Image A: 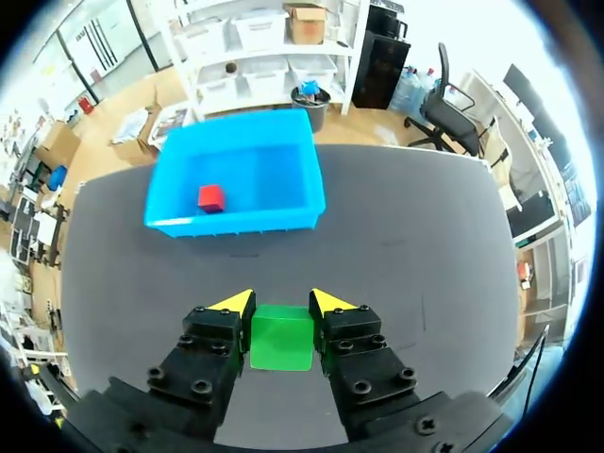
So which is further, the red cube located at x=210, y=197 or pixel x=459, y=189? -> pixel x=459, y=189
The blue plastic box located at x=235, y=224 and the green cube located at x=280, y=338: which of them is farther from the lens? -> blue plastic box
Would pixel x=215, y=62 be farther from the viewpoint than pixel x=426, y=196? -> Yes
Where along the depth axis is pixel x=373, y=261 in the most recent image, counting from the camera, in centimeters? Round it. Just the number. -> 25
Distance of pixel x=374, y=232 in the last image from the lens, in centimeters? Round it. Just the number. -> 27
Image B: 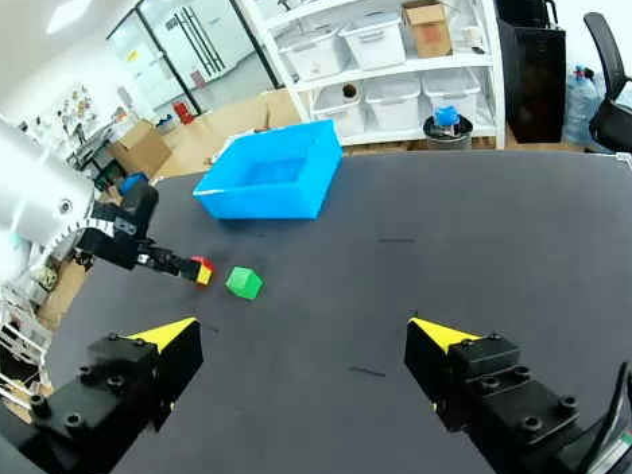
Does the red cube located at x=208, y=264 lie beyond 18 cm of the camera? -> Yes
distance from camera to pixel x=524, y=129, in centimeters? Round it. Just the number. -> 122
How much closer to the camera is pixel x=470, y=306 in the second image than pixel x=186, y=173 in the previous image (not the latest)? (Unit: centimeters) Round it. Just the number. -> 6
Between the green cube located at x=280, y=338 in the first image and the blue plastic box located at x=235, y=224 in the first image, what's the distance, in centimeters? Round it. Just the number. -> 16
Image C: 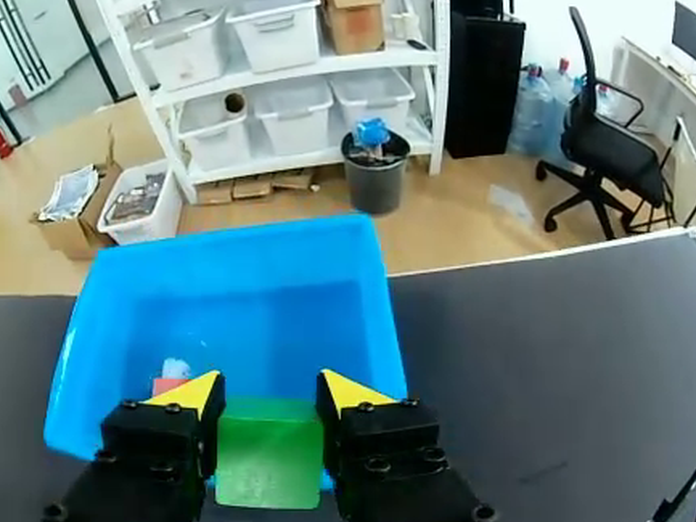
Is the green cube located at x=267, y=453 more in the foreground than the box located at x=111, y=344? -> Yes
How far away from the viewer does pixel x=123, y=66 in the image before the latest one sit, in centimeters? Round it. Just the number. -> 342
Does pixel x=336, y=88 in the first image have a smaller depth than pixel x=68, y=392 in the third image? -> No
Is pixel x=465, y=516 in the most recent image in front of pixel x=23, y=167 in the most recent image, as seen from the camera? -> Yes
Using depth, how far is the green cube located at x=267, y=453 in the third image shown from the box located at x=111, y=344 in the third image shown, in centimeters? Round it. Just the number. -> 22
